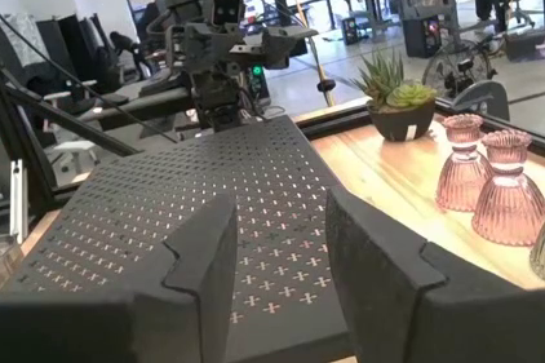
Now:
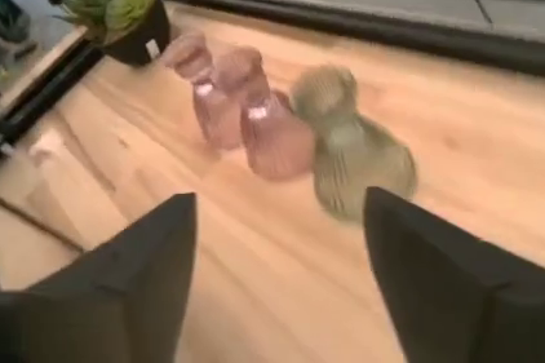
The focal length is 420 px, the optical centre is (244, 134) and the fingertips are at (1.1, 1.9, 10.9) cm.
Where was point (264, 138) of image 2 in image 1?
[497, 206]
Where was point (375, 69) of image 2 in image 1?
out of view
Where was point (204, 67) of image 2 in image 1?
[470, 141]
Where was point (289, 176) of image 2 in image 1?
[509, 243]
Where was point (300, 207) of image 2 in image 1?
[510, 264]
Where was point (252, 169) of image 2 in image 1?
[474, 229]
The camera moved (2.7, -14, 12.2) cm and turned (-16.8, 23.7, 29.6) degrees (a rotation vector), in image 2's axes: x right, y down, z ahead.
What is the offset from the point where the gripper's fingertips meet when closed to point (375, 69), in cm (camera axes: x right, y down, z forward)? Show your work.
Same point in image 1: out of view, so can't triangulate
Estimated depth ≈ 34.9 cm
Right of the camera = (x - centre x) × depth / focal length = (375 - 244) × 34.9 / 420 = 10.9 cm
Down from the camera = (y - centre y) × depth / focal length = (69 - 134) × 34.9 / 420 = -5.4 cm
Offset = (right, down, depth) - fingertips = (10.9, -5.4, 34.9) - (1.1, 1.9, 10.9) = (9.8, -7.3, 24.0) cm
Would closing now pinch that exact spot? no
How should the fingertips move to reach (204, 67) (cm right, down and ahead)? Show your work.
Same point in image 1: (470, 141)
Lens distortion: small
Corrected for the turn = (470, 141) rotated by (16.8, -23.7, -29.6) degrees = (236, -41)
Disparity in y = -41 - 67 = -108 px
Pixels from centre = -41 - 134 = -175 px
Depth = (focal length × move down - pixels from centre × move ahead) / disparity = (420 × (-14) - (-175) × 12.2) / (-108) = (-5880 - (-2135)) / (-108) = -3745 / (-108) = 34.7 cm
Right of the camera = (x - centre x) × depth / focal length = (204 - 244) × 34.7 / 420 = -3.3 cm
Down from the camera = (y - centre y) × depth / focal length = (67 - 134) × 34.7 / 420 = -5.5 cm
Offset = (right, down, depth) - fingertips = (-3.3, -5.5, 34.7) - (1.1, 1.9, 10.9) = (-4.4, -7.4, 23.8) cm
Would closing now pinch that exact spot? no
